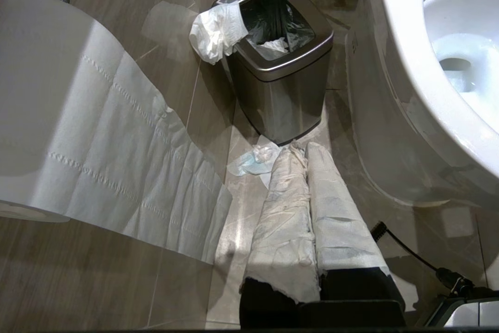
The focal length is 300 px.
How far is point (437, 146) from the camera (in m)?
0.366
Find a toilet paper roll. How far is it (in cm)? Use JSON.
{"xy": [92, 158], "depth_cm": 16.0}
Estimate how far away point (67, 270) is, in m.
0.268
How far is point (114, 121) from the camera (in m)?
0.176
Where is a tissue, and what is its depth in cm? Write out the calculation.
Position in the image: (219, 30)
Edges: (192, 46), (242, 21)
Apparent size = √((242 − 192)² + (46 − 21)²) = 56 px
True size ≈ 10.0 cm
Distance from the camera = focal length × true size ÷ apparent size = 300 × 10.0 ÷ 56 = 53.6 cm
